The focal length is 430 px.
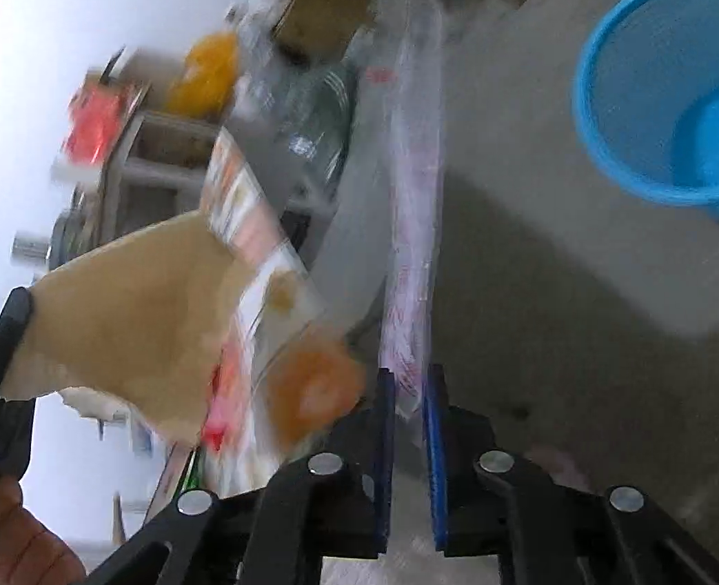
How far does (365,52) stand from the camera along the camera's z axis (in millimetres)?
1319

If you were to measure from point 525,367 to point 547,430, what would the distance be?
115mm

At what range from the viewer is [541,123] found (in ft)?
2.178

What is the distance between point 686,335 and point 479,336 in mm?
393

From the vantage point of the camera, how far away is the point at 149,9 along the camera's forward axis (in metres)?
1.674

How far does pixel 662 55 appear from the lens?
34.4 centimetres

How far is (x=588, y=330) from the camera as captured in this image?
566 mm

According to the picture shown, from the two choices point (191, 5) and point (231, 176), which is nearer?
point (231, 176)

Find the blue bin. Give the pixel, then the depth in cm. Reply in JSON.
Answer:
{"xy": [630, 154], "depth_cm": 36.8}

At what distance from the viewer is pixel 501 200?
2.443ft

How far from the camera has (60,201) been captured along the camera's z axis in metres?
2.072

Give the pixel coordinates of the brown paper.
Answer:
(147,305)

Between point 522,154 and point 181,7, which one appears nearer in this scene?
point 522,154

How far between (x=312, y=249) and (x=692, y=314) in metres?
1.224

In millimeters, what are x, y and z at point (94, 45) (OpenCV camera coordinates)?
(-1476, -1282, 1665)

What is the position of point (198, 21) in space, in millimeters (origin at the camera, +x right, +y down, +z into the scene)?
(-909, -1422, 1822)

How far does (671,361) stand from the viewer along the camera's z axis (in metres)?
0.442

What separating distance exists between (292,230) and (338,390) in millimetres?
1420

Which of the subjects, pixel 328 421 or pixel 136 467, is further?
pixel 136 467
